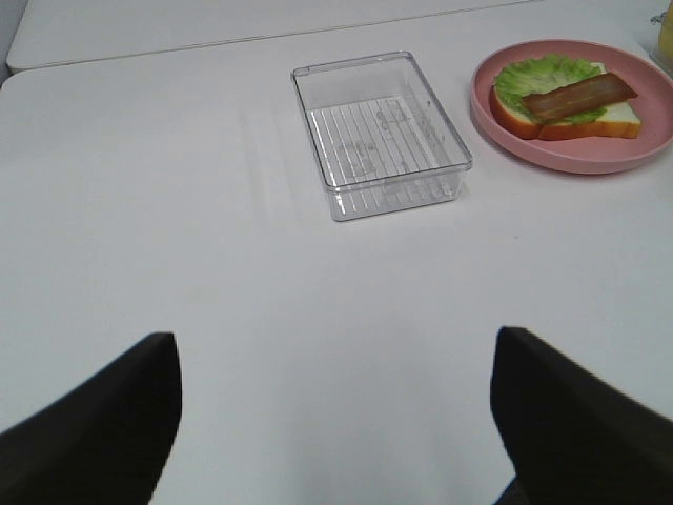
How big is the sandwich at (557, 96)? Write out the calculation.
Actual size ≈ 14.8 cm
Endpoints: (489, 98), (636, 95)
Apparent size = √((636 − 489)² + (98 − 95)²) = 147 px
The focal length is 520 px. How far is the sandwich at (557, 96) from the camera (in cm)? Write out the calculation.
Depth = focal length × actual size / apparent size = 520 × 14.8 / 147 = 52.4 cm
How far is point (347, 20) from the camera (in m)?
0.714
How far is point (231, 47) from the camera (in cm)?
67.5
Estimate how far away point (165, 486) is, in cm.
33.1
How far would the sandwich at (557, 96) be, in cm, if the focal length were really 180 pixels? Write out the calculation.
Depth = focal length × actual size / apparent size = 180 × 14.8 / 147 = 18.1 cm
